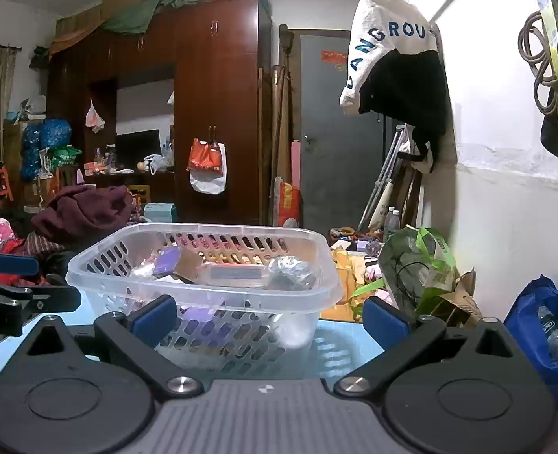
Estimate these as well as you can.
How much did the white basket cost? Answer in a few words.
Can't tell from the photo.

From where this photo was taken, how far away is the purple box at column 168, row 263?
about 0.34 meters

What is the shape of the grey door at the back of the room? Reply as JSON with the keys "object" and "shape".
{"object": "grey door", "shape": "rectangular"}

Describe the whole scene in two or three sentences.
A white basket holding assorted items stands on a light blue surface in a cluttered room, with black gripper fingers in front of it. Behind it are dark wooden furniture with a mirror, a grey door, and many bags and piles of belongings. Cloths hang from the top of the furniture and from high up near the white wall on the right.

